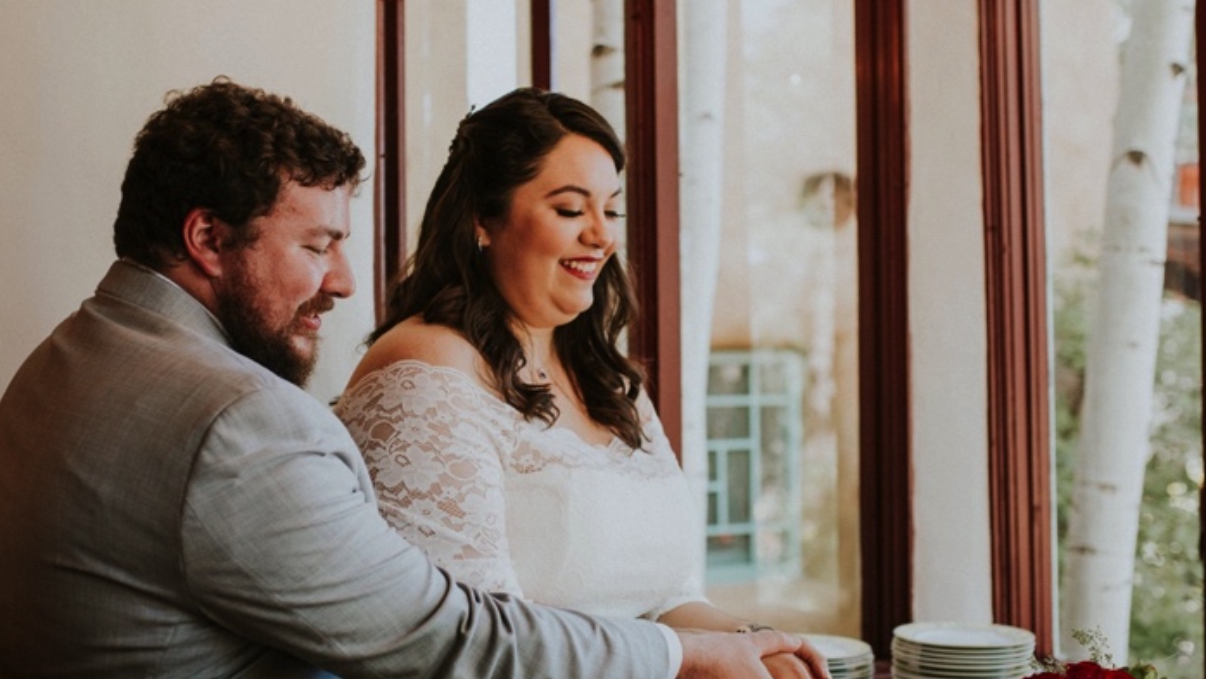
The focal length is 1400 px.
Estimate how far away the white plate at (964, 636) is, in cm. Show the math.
Edges: (893, 634), (1034, 638)
True size ≈ 22.6 cm
Size in pixels = √((1034 − 893)² + (638 − 634)²) = 141 px
Distance = focal length × true size ÷ size in pixels = 1400 × 22.6 ÷ 141 = 224.4 cm
